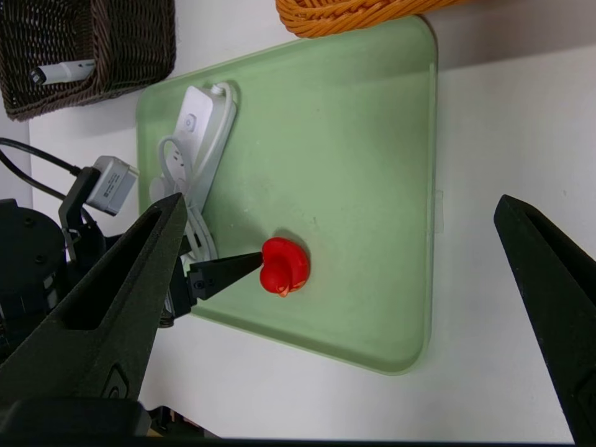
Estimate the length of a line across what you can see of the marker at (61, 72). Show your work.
Physical size ≈ 6.1 cm
Edges: (29, 76), (94, 69)
Apparent size = √((94 − 29)² + (76 − 69)²) = 65 px
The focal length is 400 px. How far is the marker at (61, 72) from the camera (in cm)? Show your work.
Distance from the camera = focal length × physical size ÷ apparent size = 400 × 6.1 ÷ 65 = 37.5 cm
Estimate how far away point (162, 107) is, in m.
0.49
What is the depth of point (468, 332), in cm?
27.8
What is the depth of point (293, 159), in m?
0.36
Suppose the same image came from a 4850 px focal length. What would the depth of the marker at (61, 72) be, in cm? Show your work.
Distance from the camera = focal length × physical size ÷ apparent size = 4850 × 6.1 ÷ 65 = 455.2 cm
